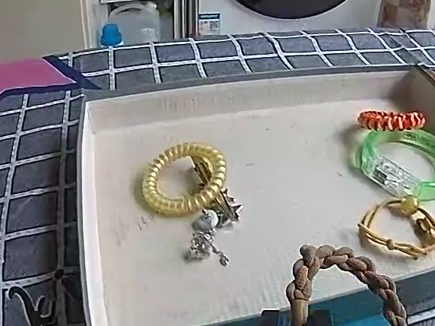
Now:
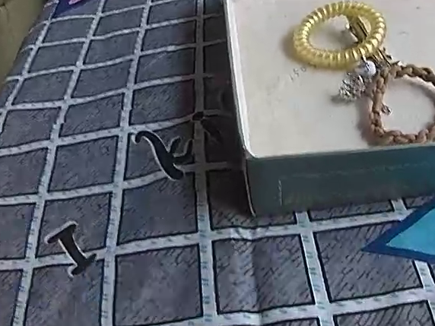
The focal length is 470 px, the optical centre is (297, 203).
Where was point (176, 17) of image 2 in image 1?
[43, 151]
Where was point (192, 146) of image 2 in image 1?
[55, 306]
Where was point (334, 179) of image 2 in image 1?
out of view
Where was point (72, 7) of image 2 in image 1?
out of view
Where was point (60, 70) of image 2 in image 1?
out of view
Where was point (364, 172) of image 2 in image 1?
out of view
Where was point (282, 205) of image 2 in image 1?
out of view
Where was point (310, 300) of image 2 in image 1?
out of view
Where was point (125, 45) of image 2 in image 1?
out of view
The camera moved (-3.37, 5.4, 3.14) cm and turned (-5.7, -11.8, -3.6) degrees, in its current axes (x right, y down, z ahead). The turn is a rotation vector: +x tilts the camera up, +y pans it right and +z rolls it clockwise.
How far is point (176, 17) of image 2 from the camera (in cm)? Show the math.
Match in image 1: (43, 151)
Lens distortion: too large to triangulate
Depth by eye ≈ 32.2 cm
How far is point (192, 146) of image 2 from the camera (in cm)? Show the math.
Match in image 1: (55, 306)
Lens distortion: too large to triangulate
Depth by eye ≈ 22.7 cm
